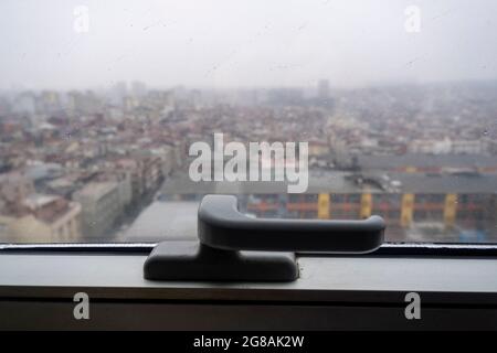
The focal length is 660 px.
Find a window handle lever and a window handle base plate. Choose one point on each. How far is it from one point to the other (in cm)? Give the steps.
Window handle lever: pixel (254, 244), depth ~ 40.7 cm
Window handle base plate: pixel (218, 264), depth ~ 42.8 cm
Gap in the image plane ~ 2.8 cm
Depth gap = 42.8 - 40.7 = 2.1 cm
Total distance = sqrt(gap in the image plane**2 + depth gap**2) = sqrt(2.8**2 + 2.1**2) = 3.5 cm
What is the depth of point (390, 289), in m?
0.426
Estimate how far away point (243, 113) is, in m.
0.440
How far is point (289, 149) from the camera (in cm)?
44.1
